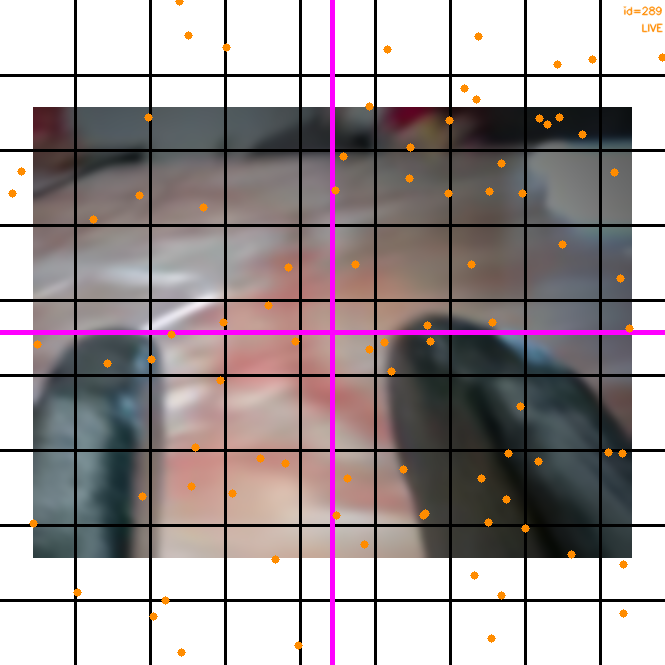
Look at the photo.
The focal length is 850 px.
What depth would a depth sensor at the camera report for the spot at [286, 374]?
It's about 448 mm away.

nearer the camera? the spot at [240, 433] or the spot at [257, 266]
The spot at [240, 433] is closest.

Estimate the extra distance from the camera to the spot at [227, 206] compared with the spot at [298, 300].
The spot at [227, 206] is farther by 383 mm.

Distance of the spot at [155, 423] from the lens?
That's 79 mm.

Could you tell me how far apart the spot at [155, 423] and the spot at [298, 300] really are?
Straight line: 490 mm.

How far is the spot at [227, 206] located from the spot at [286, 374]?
About 536 mm, straight-line.

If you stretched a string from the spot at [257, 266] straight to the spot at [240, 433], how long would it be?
The distance is about 301 mm.

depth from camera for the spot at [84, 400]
It's roughly 72 mm from the lens.

